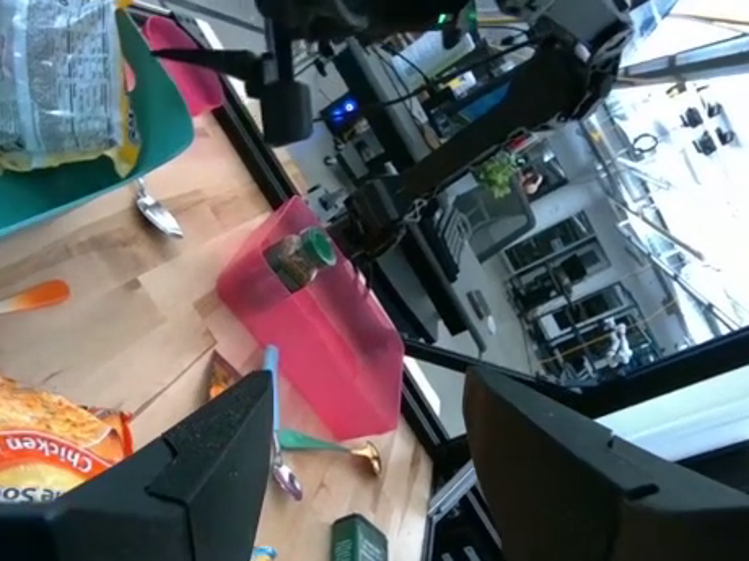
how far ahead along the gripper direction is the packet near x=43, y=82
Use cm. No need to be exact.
27 centimeters
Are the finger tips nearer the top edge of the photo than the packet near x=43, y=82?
no
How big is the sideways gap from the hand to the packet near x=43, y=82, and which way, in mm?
left: 192 millimeters
